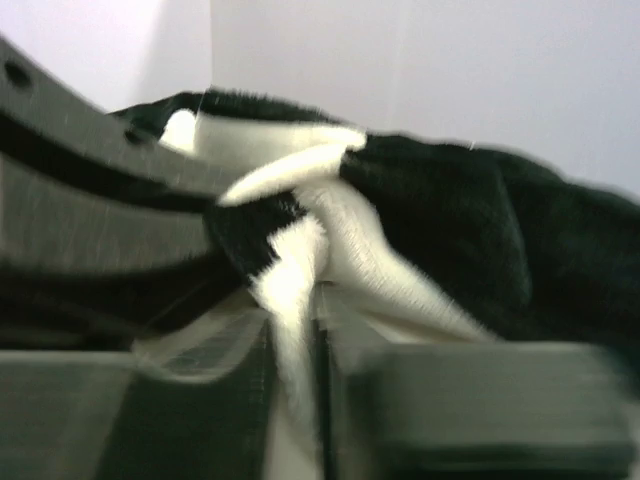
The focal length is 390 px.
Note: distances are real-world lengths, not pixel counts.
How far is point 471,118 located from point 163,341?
49.5 centimetres

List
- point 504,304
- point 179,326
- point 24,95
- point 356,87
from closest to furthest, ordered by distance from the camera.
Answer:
point 24,95 < point 504,304 < point 179,326 < point 356,87

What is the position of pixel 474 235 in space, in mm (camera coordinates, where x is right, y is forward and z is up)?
(48, 122, 3)

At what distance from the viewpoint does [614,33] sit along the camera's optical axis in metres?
0.41

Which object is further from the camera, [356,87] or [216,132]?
[356,87]

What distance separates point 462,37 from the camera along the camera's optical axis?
1.626 feet

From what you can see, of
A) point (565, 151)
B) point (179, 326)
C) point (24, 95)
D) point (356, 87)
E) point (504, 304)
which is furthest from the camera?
point (356, 87)

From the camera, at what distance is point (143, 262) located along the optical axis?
98 mm

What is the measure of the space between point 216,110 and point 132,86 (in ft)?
1.94

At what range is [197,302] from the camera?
0.460ft

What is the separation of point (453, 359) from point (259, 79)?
73.4 cm

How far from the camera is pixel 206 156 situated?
161 millimetres

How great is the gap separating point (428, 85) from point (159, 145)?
1.618 ft

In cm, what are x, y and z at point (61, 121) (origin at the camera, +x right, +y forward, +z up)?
(-6.2, 9.3, 2.9)

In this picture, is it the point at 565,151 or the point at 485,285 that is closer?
the point at 485,285

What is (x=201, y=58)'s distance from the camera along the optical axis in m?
0.73

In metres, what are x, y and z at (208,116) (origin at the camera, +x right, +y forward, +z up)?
(-0.045, 0.158, 0.051)

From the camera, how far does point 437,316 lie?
0.12 meters

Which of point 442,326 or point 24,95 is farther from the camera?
point 442,326

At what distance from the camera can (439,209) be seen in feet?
0.41

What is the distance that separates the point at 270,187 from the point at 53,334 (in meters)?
0.07

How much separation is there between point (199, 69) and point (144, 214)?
0.72 metres

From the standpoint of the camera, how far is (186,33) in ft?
2.28
